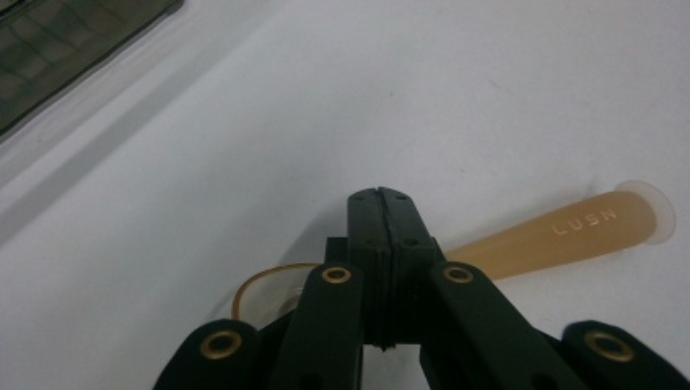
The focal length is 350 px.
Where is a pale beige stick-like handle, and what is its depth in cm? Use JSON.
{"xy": [624, 218], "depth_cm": 10.4}
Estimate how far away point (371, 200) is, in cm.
9.6
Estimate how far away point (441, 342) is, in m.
0.07
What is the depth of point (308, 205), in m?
0.12
